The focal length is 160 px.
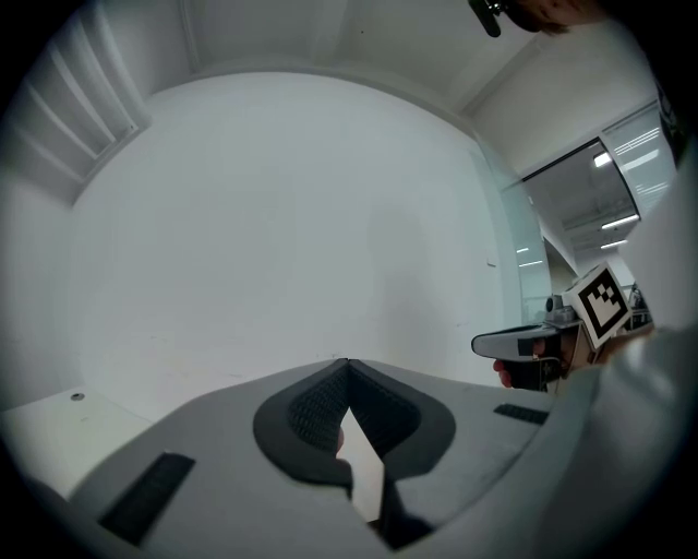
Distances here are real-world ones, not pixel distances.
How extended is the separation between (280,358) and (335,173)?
0.612 meters

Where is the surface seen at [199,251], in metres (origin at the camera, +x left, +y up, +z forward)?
(0.427, 0.079, 0.370)

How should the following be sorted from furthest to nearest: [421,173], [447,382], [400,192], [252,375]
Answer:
[421,173] > [400,192] > [252,375] > [447,382]

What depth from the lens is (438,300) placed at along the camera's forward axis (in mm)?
553

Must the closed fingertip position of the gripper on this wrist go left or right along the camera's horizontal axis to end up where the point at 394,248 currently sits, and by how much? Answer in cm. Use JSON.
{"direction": "right", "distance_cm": 14.2}

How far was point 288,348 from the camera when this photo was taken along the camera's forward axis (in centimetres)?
40.4

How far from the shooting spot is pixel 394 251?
1.740 ft

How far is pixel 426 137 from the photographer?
0.724m

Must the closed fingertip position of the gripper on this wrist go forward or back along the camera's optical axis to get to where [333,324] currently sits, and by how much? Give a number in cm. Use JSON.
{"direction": "forward", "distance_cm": 33.4}

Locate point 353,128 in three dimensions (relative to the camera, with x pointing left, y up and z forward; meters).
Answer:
(-0.021, 0.677, 0.584)

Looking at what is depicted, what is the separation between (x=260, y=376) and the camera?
1.219 feet

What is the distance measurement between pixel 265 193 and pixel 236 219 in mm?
121

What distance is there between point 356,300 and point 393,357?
0.710 feet

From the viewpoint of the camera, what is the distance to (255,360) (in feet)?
1.232

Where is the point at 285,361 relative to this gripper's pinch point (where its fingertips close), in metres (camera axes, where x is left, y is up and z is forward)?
(0.178, -0.166, 0.286)

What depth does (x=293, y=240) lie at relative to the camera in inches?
17.67

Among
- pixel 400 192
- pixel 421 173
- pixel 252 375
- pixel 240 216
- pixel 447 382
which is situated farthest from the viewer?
pixel 421 173

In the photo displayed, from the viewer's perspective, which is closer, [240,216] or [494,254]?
[240,216]

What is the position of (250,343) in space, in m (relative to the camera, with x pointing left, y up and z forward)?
(0.260, -0.168, 0.379)

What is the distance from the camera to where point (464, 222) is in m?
0.665

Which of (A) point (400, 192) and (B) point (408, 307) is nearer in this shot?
(B) point (408, 307)

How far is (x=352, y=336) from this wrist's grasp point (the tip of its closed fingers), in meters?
0.361

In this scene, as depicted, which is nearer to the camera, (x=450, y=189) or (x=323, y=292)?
(x=323, y=292)

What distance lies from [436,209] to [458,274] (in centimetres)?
29.1

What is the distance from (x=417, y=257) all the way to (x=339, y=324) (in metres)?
0.352

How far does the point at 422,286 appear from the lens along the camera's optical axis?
0.542m

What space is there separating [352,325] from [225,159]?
2.321 ft
